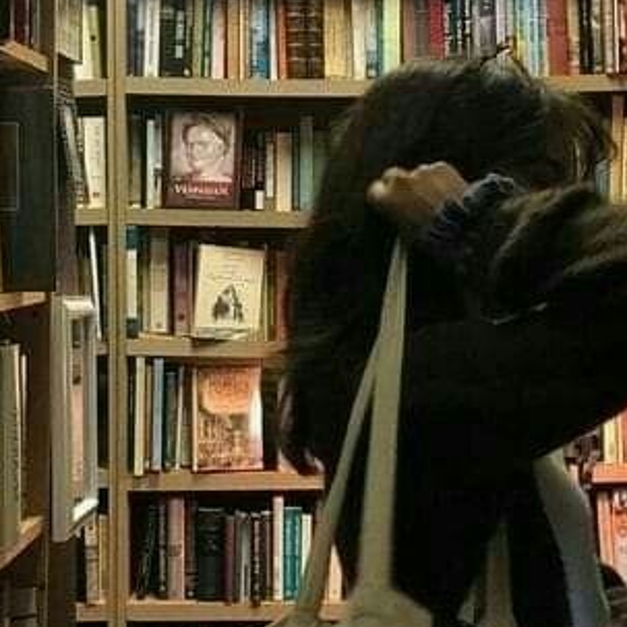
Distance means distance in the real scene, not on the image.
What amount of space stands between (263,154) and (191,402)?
578 millimetres

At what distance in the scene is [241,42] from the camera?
13.4 feet

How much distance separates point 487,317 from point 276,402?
24 centimetres

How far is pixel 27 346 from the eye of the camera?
2313 mm

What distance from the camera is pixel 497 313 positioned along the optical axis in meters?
1.34

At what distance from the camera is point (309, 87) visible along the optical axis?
4.03m

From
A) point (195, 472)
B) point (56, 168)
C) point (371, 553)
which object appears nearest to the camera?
point (371, 553)

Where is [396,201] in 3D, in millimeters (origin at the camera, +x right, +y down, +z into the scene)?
(62, -83, 1368)

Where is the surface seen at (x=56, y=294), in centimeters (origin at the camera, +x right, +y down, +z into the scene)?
(-32, -2, 231)

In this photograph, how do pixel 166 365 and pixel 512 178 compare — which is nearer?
pixel 512 178

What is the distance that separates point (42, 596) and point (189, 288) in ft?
6.06

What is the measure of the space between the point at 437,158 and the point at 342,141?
0.09m

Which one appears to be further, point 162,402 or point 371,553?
point 162,402

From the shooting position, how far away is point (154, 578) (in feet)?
13.2

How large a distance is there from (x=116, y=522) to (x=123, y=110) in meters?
0.89

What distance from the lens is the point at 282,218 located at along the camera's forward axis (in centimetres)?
404

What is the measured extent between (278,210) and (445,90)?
2627 millimetres

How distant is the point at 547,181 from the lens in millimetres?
1447

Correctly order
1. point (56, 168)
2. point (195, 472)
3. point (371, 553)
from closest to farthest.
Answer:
point (371, 553), point (56, 168), point (195, 472)

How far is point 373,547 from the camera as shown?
1.22 meters

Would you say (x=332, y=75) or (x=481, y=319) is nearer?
(x=481, y=319)

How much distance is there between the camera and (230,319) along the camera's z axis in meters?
4.04

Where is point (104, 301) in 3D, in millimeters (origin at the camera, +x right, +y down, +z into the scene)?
(-455, -26, 3997)
